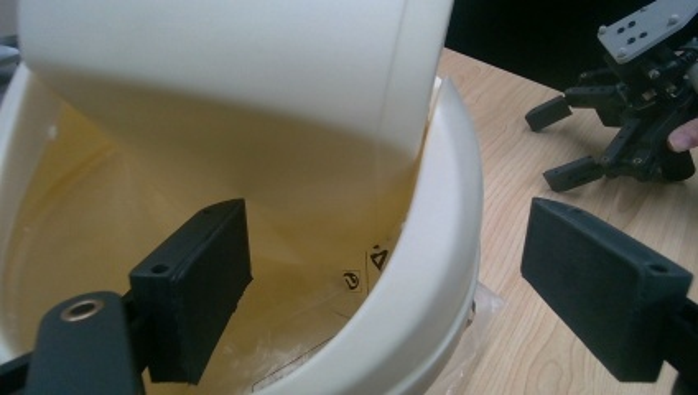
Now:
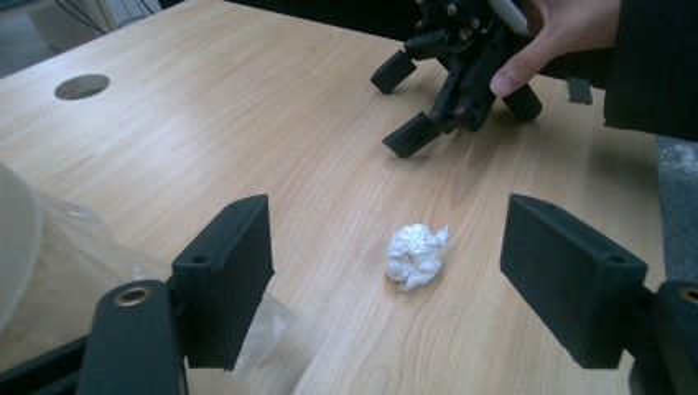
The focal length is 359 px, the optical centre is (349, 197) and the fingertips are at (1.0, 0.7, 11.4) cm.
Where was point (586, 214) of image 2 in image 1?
out of view
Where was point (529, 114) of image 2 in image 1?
[680, 175]
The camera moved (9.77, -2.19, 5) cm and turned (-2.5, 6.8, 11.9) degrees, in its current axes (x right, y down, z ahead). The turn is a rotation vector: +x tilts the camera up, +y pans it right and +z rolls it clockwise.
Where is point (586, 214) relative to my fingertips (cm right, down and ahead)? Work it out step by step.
Match in image 1: out of view, so can't triangulate
Depth by eye ≈ 25.2 cm
Right of the camera ≈ 16.9 cm
Down from the camera ≈ 1.2 cm
Offset = (right, down, depth) − fingertips = (16.9, 1.2, 25.2) − (1.0, 0.7, 11.4) = (15.9, 0.5, 13.8) cm
Between the fingers? no
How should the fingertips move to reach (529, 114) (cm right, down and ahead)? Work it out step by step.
Match in image 1: (680, 175)
Lens distortion: small
With the camera's turn undone = (680, 175) rotated by (2.5, -6.8, -11.9) degrees = (599, 104)
Disparity in x = 599 − 529 = 70 px
Pixels from centre = 599 − 349 = 250 px
Depth = (focal length × move right − pixels from centre × move ahead) / disparity = (359 × 9.77 − 250 × 5) / 70 = (3507.43 − 1250) / 70 = 2257.43 / 70 = 32.2 cm
Right of the camera ≈ 16.2 cm
Down from the camera ≈ -7.6 cm
Offset = (right, down, depth) − fingertips = (16.2, -7.6, 32.2) − (1.0, 0.7, 11.4) = (15.2, -8.3, 20.8) cm
Between the fingers? no
